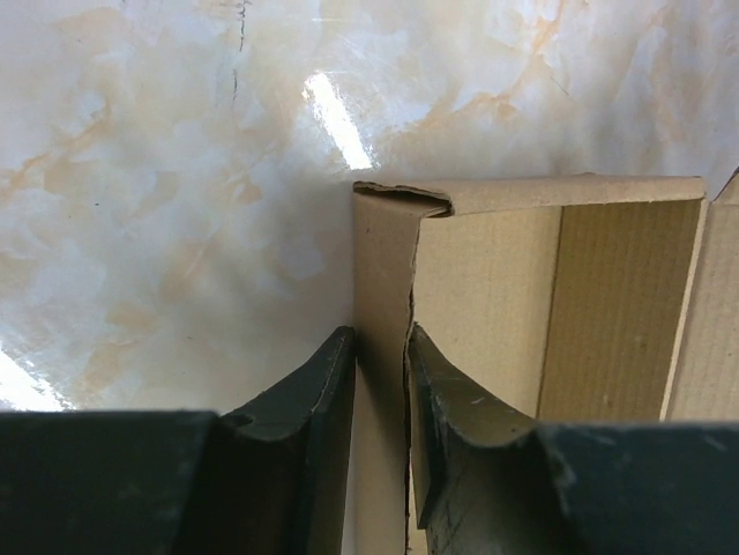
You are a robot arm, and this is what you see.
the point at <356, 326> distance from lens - 15.0 centimetres
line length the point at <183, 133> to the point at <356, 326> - 7.7 centimetres
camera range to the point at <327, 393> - 8.9 centimetres
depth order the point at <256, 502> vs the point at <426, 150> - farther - The point at <426, 150>
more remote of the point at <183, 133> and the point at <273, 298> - The point at <273, 298>
